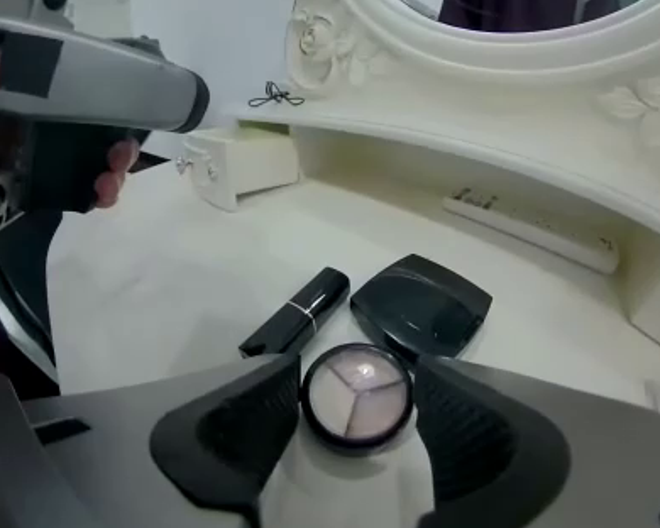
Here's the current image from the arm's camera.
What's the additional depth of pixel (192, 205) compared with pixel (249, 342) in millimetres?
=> 159 mm
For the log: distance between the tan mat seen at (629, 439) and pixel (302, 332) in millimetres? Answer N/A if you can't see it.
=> N/A
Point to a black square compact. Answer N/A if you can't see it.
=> (420, 303)
